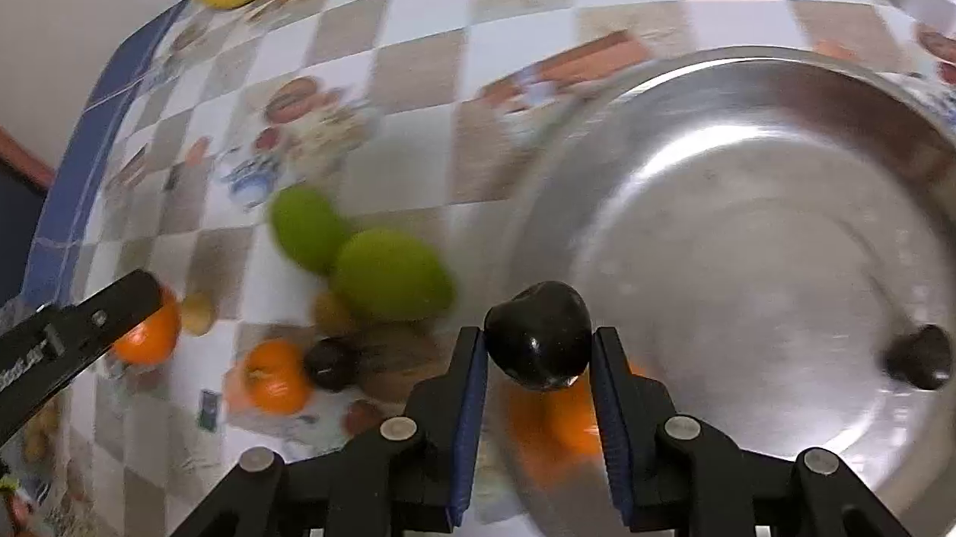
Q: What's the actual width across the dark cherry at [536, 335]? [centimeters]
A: 2.7
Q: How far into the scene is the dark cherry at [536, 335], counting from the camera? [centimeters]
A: 11.0
